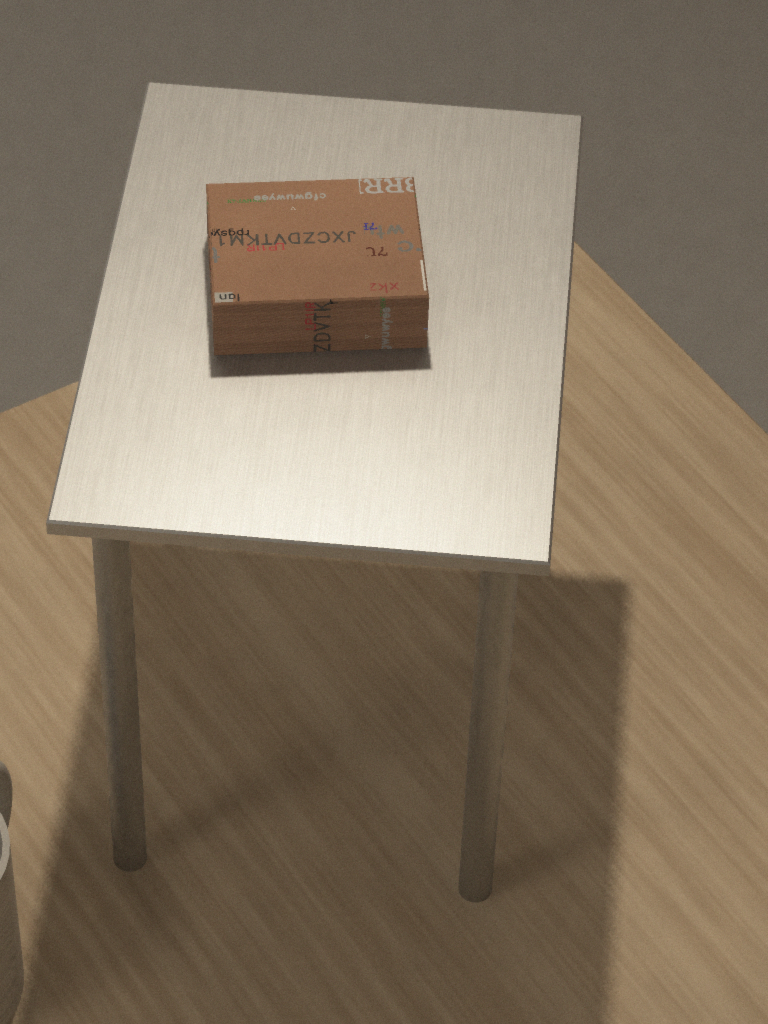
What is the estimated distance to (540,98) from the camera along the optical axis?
9.461ft

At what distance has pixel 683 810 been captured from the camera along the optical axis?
4.454ft

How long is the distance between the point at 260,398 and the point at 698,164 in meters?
1.694

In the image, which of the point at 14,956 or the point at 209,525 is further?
the point at 14,956

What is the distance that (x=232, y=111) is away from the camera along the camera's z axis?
4.284ft

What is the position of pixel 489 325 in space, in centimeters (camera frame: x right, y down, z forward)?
(4.2, -7.5, 121.8)

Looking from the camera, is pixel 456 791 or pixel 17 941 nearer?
pixel 17 941

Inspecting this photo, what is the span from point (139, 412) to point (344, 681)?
0.264 m

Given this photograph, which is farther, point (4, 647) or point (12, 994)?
point (4, 647)

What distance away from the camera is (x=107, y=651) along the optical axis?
122.1 centimetres

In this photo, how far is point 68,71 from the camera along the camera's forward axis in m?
2.895

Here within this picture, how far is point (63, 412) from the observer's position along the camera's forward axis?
1520 mm

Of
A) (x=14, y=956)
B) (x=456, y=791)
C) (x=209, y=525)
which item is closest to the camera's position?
(x=209, y=525)

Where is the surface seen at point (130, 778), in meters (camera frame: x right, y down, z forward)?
(-0.107, 0.112, 1.280)

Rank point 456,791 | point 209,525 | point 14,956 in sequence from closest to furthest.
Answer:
point 209,525 < point 14,956 < point 456,791

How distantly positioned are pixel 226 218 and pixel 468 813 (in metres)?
0.270

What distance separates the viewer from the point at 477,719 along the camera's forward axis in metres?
1.232

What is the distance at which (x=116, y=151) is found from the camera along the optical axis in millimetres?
2816

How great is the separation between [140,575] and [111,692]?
0.693 feet

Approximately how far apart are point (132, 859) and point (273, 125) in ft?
1.058

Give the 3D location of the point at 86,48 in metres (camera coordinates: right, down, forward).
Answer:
(-0.285, -0.444, 2.919)

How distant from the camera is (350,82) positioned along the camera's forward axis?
2.893 m

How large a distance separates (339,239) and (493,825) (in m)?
0.260
